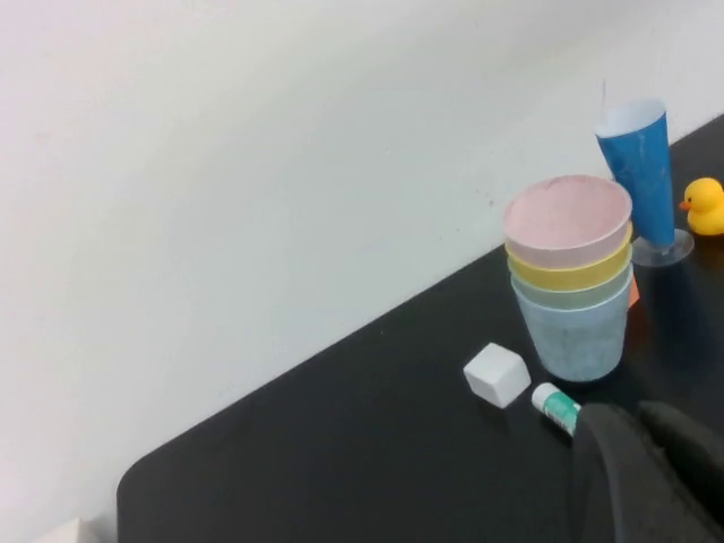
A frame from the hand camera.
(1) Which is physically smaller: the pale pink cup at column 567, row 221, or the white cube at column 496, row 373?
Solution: white cube
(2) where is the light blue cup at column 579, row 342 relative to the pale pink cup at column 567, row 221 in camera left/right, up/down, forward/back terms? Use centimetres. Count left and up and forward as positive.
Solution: [-2.1, -8.2, 4.1]
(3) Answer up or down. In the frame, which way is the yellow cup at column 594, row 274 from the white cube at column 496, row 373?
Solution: up
